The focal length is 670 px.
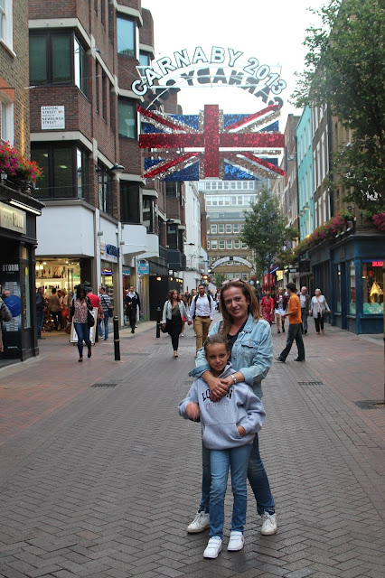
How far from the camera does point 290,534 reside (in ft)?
14.8

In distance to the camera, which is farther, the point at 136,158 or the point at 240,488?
the point at 136,158

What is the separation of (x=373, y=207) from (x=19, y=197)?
791 cm

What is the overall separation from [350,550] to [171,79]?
1887cm

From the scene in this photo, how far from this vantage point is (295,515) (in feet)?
16.1

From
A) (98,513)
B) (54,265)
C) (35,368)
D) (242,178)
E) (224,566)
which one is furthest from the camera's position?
(54,265)

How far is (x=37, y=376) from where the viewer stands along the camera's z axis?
13.3 metres

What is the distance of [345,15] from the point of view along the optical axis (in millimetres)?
12844

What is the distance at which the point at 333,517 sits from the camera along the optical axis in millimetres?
4805

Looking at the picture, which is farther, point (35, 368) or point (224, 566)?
point (35, 368)

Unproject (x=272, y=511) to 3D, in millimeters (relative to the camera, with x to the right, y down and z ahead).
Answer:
(536, 1494, 4516)

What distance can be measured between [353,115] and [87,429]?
7732mm

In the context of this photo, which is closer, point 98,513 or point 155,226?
point 98,513

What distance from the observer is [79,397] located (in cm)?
1074

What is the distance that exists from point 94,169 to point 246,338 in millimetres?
22025

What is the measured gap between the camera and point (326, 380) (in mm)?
12242

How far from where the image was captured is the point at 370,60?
12398 mm

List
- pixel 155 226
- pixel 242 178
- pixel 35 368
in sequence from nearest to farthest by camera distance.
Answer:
pixel 35 368 < pixel 242 178 < pixel 155 226

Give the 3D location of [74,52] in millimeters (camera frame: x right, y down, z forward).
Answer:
(-4102, -8220, 23422)

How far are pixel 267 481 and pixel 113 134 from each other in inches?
1054

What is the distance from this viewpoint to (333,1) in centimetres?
1289

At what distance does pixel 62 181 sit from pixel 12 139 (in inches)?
303

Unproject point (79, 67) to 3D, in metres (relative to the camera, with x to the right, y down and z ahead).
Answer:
(-4.06, -8.01, 24.31)
